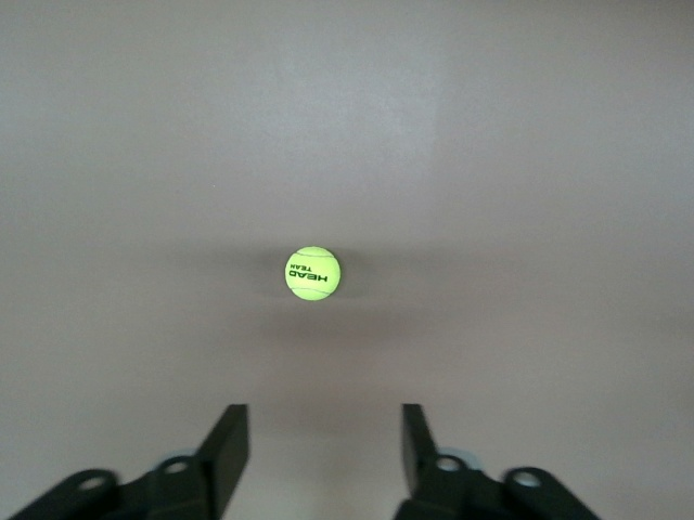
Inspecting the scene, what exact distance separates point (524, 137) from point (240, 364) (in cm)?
43.6

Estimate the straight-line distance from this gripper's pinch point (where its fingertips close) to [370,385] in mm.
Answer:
394

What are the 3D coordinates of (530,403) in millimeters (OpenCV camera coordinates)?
(235, 181, 543)

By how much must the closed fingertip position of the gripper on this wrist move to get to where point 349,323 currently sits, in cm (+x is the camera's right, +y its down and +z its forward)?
(0.9, 1.1, 36.2)

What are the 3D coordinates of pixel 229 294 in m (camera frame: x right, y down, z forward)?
(-0.148, 0.036, 0.515)

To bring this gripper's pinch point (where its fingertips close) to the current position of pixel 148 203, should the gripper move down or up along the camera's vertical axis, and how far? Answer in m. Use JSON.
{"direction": "up", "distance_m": 0.134}

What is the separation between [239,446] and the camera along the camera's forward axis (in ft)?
0.48

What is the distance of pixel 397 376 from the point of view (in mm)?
542

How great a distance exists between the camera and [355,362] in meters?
0.54

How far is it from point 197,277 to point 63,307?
174mm

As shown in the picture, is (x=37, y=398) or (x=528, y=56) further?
(x=37, y=398)

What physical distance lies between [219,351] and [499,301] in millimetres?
356

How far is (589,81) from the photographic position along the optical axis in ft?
1.47

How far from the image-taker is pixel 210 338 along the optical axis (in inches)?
20.86

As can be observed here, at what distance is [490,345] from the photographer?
52.7 cm

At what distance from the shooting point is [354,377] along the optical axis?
543mm

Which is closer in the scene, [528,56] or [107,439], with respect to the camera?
[528,56]

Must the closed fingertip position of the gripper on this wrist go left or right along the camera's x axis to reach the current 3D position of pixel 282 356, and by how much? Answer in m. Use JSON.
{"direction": "left", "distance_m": 0.076}

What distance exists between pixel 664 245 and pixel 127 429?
2.344 ft

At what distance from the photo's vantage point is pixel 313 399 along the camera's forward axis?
0.55 m

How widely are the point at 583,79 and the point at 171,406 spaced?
629 millimetres

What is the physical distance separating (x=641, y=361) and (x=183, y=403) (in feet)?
1.94

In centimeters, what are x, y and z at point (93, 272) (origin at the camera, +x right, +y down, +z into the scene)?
(-31.1, 0.9, 50.5)

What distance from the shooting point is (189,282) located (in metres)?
0.51
